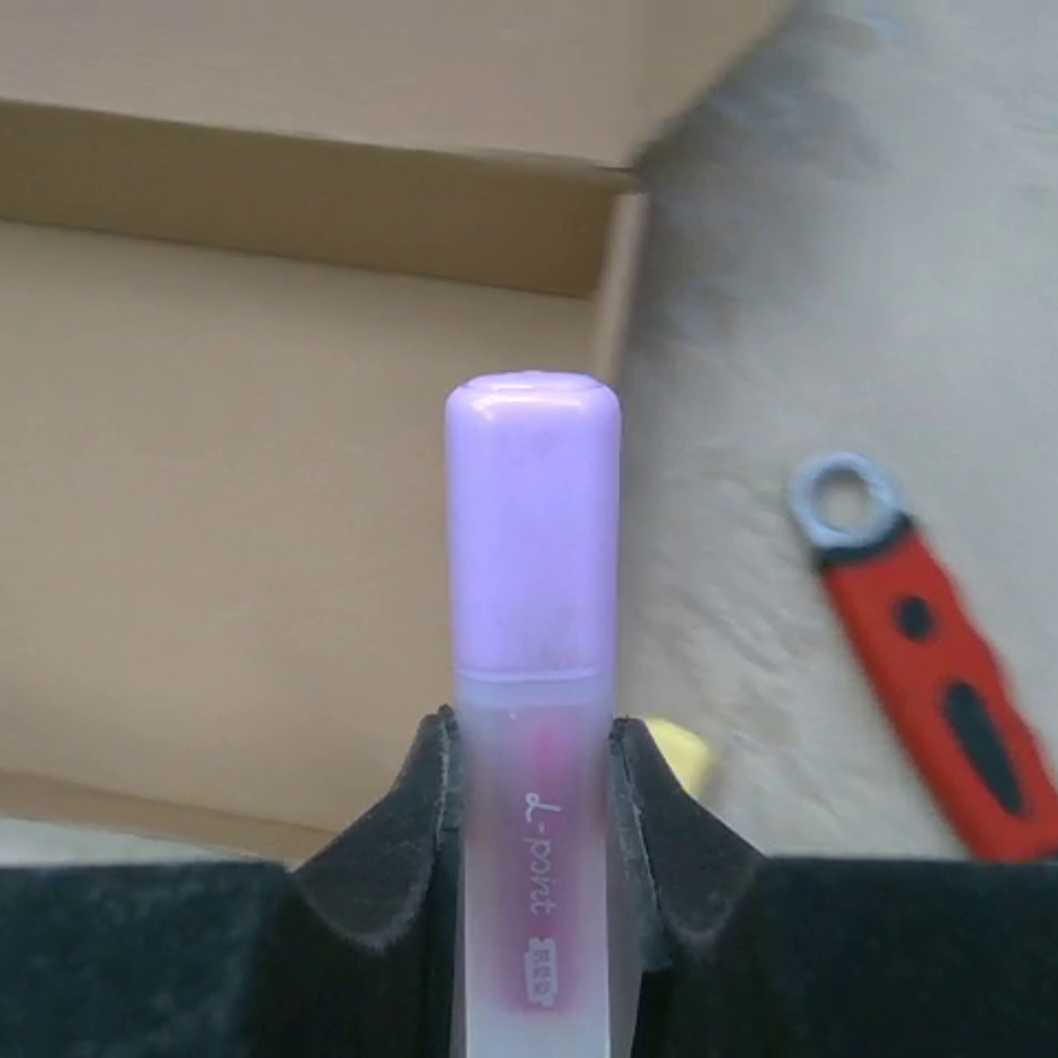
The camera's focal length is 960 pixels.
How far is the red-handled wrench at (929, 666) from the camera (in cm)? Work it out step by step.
True span ≈ 3.4 cm
Edge pixels: (876, 694), (982, 639)
Span in pixels = √((982 − 876)² + (694 − 639)²) = 119 px
Distance from the camera = focal length × true span ÷ span in pixels = 960 × 3.4 ÷ 119 = 27.4 cm
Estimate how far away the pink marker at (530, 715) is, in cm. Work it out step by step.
True span ≈ 2.0 cm
Edge pixels: (457, 715), (611, 715)
Span in pixels = 611 − 457 = 154 px
Distance from the camera = focal length × true span ÷ span in pixels = 960 × 2.0 ÷ 154 = 12.5 cm
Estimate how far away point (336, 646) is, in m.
0.287
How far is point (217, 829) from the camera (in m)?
0.262
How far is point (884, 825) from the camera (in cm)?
27.7
